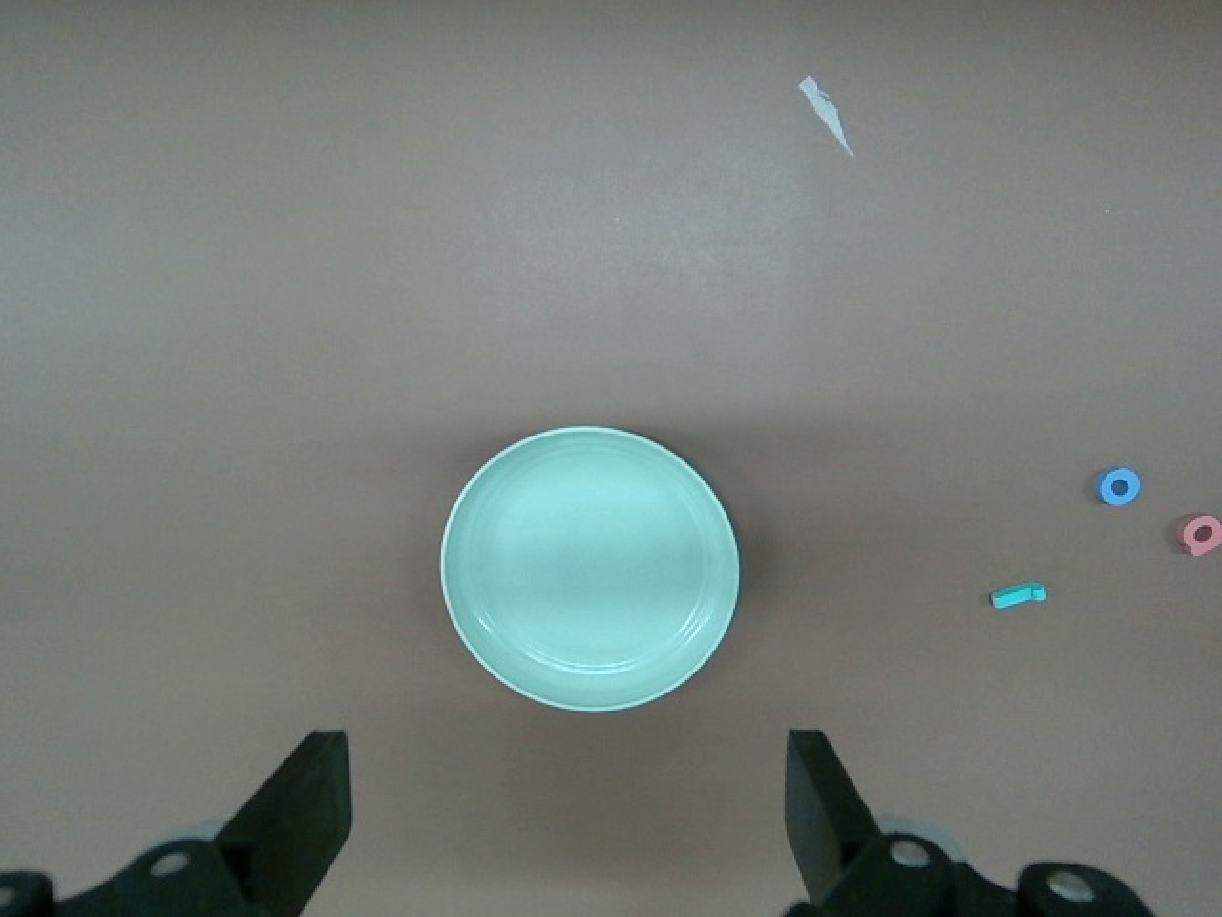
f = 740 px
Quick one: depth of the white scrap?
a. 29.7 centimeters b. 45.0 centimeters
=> b
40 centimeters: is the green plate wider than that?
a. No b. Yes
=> a
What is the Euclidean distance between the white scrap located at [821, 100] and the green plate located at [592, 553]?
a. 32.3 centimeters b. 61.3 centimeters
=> a
